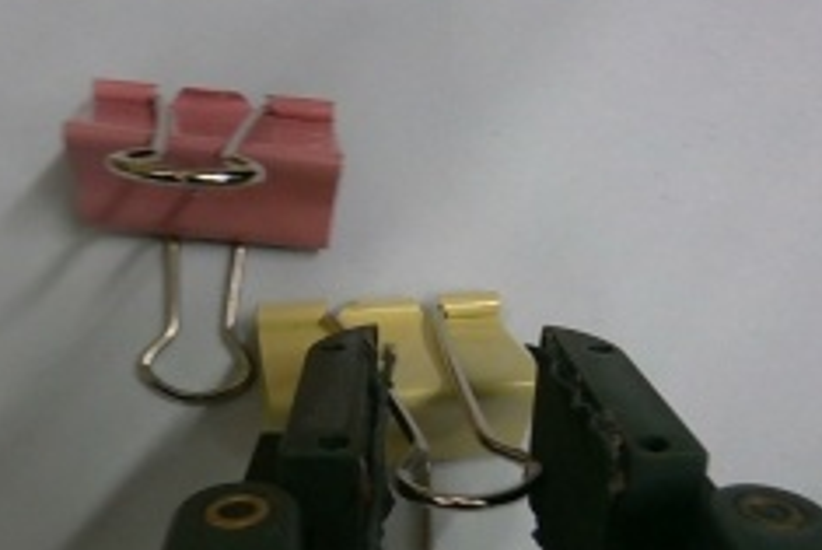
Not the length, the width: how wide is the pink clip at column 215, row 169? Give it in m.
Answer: 0.024
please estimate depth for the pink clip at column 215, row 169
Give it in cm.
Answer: 11.5
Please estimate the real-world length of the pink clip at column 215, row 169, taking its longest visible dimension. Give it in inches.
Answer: 1.6
